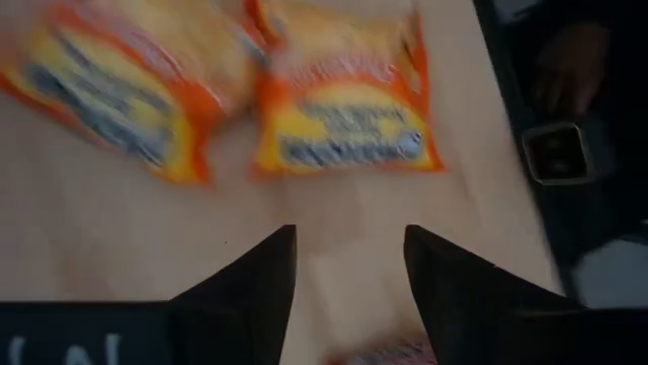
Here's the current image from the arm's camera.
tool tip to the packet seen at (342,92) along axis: 10.1 cm
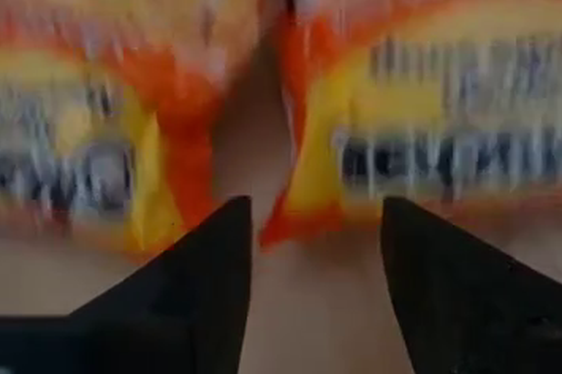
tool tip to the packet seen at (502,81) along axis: 2.7 cm
